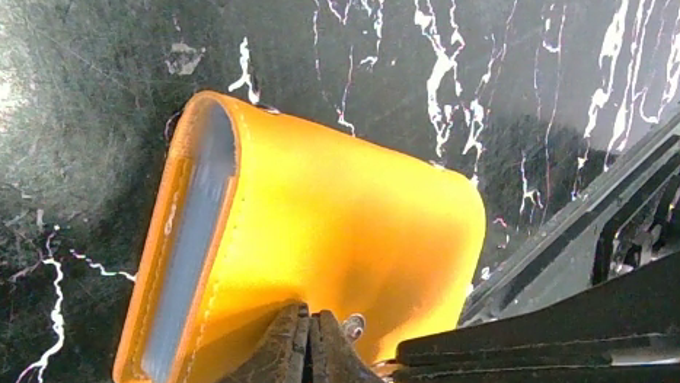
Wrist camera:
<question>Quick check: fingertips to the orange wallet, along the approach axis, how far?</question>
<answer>Roughly 1.2 cm ahead of the tips.</answer>
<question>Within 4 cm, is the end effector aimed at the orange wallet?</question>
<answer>yes</answer>
